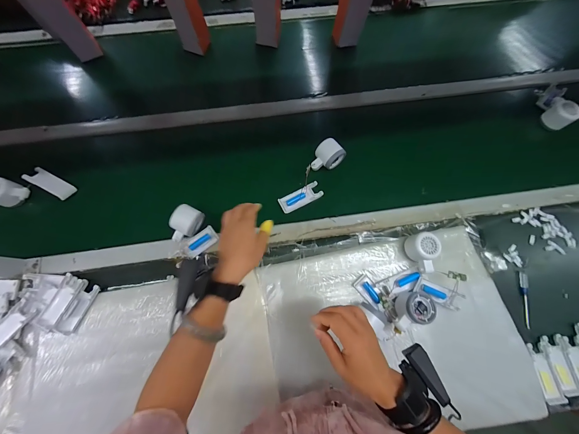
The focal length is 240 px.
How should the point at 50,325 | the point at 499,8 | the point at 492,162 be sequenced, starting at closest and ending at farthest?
the point at 50,325
the point at 492,162
the point at 499,8

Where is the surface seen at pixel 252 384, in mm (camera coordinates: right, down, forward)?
(-70, 322, 466)

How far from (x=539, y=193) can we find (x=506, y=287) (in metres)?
0.26

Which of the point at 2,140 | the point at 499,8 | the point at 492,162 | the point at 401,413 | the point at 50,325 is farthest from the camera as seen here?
the point at 499,8

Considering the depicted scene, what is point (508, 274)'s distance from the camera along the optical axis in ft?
1.78

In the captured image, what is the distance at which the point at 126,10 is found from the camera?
0.75m

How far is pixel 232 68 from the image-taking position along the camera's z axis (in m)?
0.79

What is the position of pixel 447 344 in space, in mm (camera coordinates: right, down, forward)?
(328, 264, 505)

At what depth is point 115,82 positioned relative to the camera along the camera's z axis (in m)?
0.80

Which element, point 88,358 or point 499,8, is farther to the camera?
point 499,8

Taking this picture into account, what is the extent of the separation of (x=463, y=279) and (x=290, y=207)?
385 mm

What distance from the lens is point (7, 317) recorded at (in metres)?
0.48

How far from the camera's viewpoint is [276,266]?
535mm

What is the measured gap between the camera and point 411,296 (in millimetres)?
472

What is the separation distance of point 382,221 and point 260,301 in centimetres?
33.3

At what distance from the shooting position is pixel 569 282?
54.0cm

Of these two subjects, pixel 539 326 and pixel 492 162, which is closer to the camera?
pixel 539 326

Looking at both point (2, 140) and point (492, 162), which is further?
point (492, 162)

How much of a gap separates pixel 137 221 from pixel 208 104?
0.46 meters

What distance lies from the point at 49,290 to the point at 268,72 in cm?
81.4

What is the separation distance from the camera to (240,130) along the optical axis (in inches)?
32.33

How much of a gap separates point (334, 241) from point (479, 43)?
56.68 inches

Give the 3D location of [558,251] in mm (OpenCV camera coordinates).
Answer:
(617, 79, 558)
